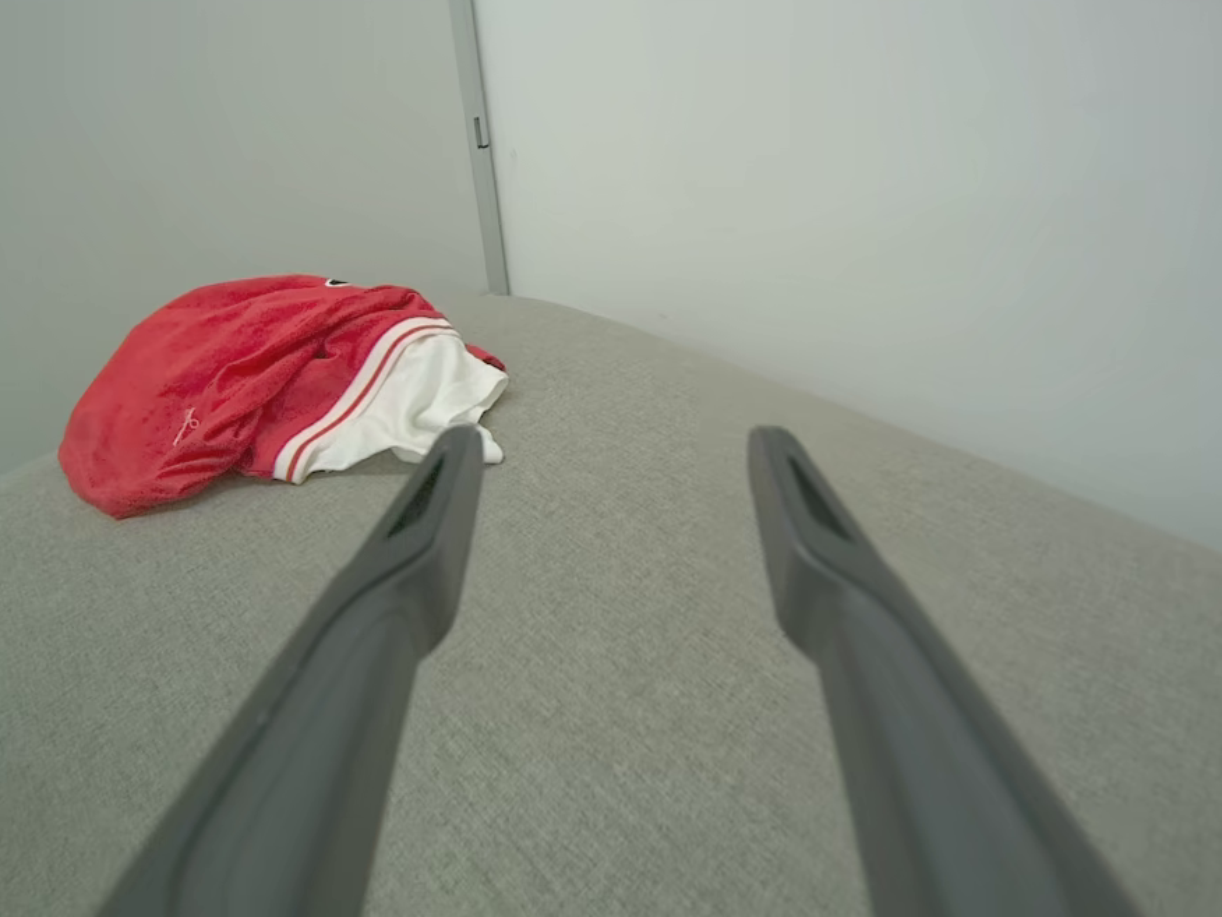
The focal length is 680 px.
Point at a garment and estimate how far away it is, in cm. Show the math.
Pixel: (290, 374)
Opposite edges: (68, 420), (464, 343)
Size in the image = √((464 - 68)² + (420 - 343)²) = 403 px
Actual size ≈ 24.9 cm
Distance from the camera = focal length × actual size / size in the image = 680 × 24.9 / 403 = 42.0 cm
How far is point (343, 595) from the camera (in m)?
0.08
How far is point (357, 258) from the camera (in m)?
0.78
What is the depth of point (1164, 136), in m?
0.40
